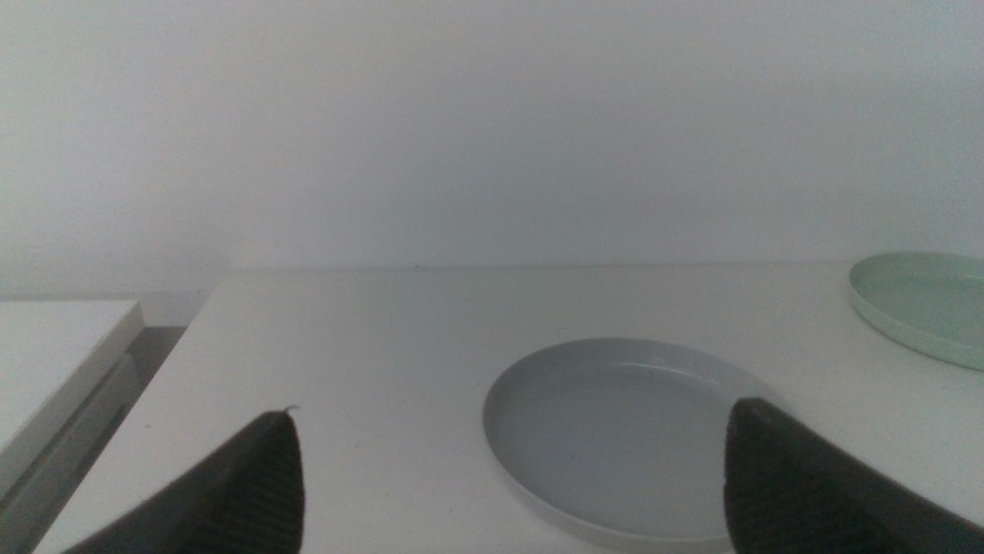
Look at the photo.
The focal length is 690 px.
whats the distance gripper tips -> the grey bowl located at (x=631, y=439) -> 304 millimeters
